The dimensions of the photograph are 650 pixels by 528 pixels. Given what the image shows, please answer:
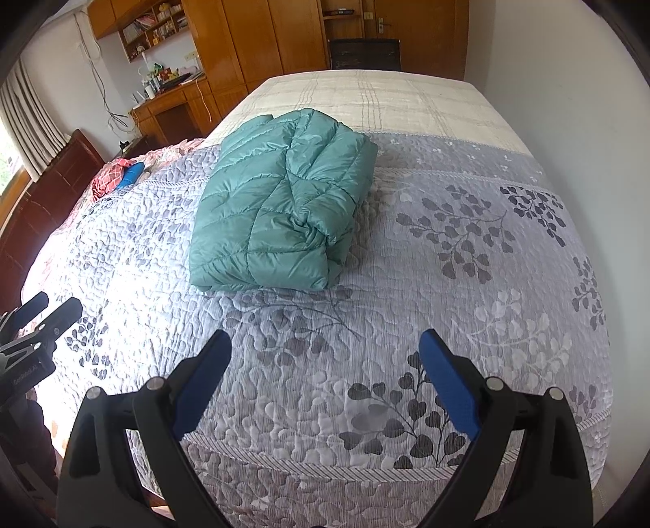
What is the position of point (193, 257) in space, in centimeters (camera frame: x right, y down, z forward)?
(-17.7, -1.6, 30.6)

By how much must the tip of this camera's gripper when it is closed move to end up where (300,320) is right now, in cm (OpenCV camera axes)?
(-3.2, 2.6, 17.3)

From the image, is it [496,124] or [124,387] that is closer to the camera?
[124,387]

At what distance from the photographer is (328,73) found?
2.970 feet

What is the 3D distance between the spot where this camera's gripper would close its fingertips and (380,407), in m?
0.17

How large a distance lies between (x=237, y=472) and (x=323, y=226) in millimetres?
308

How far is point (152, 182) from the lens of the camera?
520mm

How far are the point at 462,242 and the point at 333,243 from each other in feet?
0.65

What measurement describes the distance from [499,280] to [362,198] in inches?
9.02

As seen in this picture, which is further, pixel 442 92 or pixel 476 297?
pixel 442 92

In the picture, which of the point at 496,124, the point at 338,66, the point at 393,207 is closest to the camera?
the point at 393,207

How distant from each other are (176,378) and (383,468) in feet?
0.79

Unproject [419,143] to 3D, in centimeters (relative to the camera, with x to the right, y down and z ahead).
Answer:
(20.9, -28.2, 48.3)

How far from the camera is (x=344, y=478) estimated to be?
194 mm

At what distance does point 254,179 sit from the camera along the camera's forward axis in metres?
0.33

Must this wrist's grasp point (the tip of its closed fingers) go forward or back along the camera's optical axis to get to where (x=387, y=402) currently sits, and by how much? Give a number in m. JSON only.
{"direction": "forward", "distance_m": 0.111}

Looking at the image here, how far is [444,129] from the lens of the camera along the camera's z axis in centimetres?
55.4

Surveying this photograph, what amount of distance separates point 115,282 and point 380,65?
5.512 feet

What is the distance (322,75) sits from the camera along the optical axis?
892 mm

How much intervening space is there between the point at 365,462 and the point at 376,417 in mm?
53

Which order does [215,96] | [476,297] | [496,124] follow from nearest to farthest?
[476,297], [496,124], [215,96]

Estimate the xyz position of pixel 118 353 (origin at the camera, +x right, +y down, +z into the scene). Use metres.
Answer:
(-0.352, 0.142, 0.299)

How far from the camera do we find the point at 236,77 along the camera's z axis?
1634 millimetres

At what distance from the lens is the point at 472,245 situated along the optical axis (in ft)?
1.08

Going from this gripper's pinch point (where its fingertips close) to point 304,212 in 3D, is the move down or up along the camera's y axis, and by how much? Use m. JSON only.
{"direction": "up", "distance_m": 0.103}

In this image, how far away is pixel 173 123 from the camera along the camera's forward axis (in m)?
2.12

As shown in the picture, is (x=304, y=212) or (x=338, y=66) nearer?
(x=304, y=212)
